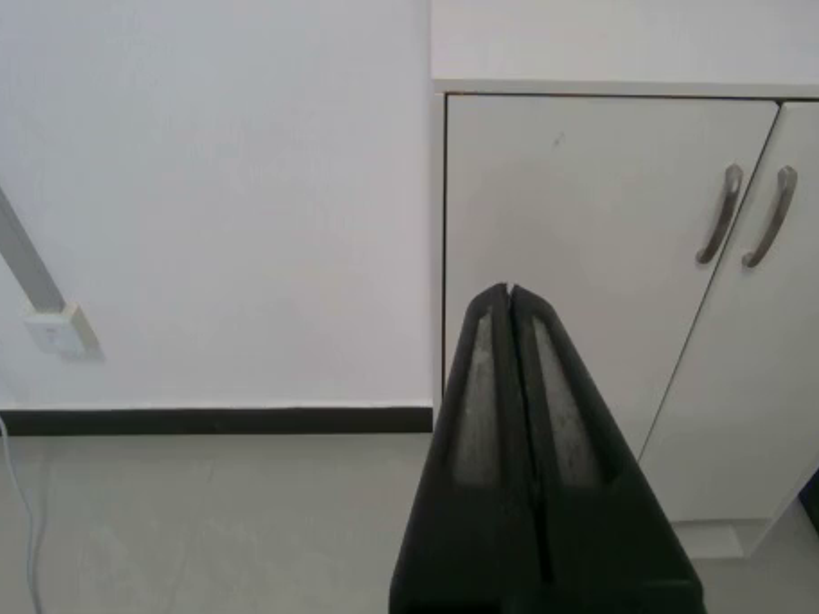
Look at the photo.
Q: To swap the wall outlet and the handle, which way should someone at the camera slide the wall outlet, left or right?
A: right
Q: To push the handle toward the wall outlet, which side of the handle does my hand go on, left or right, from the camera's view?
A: right
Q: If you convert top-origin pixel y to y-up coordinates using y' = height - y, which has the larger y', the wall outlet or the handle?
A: the handle
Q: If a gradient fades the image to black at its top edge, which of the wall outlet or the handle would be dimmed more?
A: the handle
